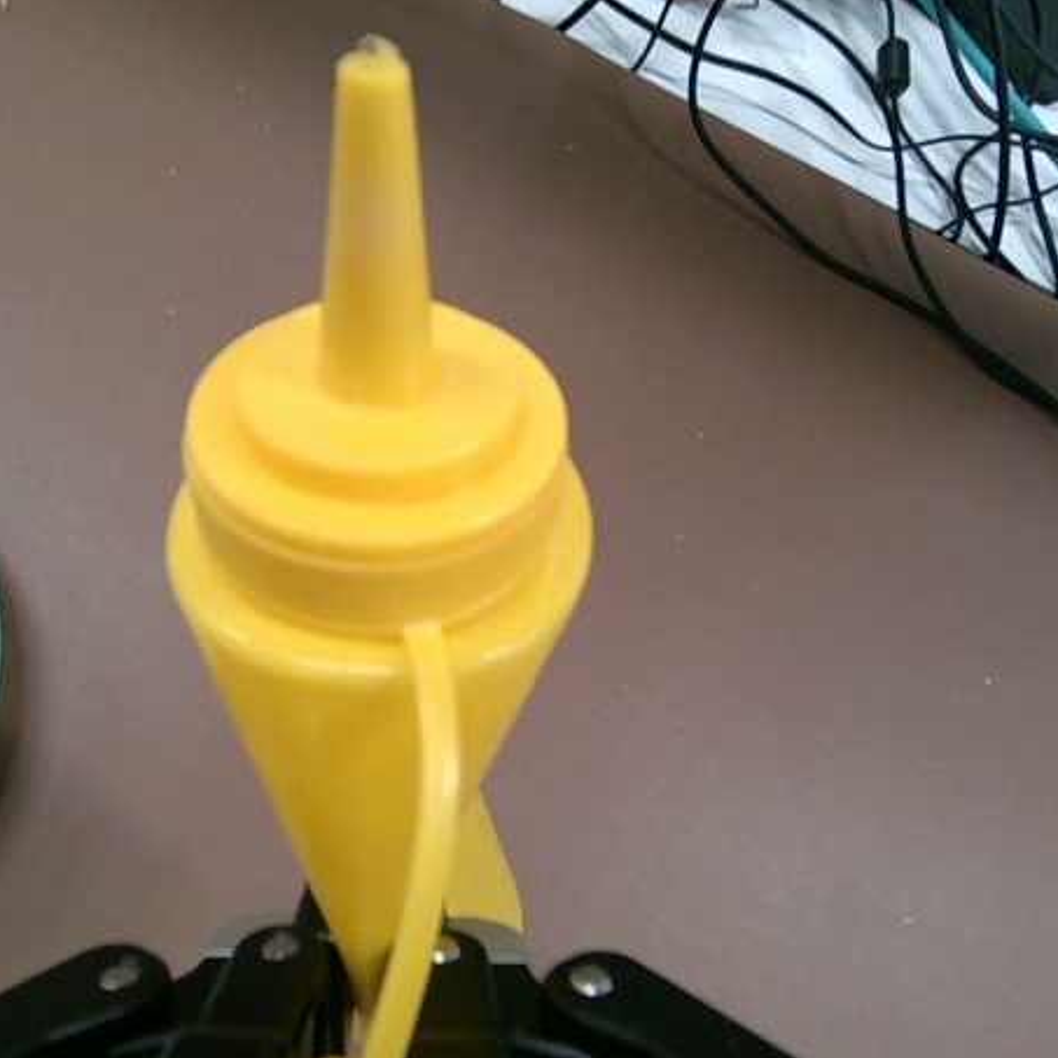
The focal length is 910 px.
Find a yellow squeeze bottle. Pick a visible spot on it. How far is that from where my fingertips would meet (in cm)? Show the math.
Where the fingertips would meet: at (387, 886), depth ≈ 16.4 cm
Yellow squeeze bottle: at (381, 529), depth ≈ 9.2 cm
Forward = object depth - fingertip depth = 9.2 - 16.4 = -7.2 cm
Right of the fingertips ≈ 0.4 cm
Down from the fingertips ≈ -6.3 cm
Straight-line distance = √(forward² + right² + down²) = √((-7.2)² + 0.4² + (-6.3)²) = 9.6 cm
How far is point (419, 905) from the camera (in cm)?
10.2
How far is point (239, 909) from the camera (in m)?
0.310
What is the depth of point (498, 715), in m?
0.108
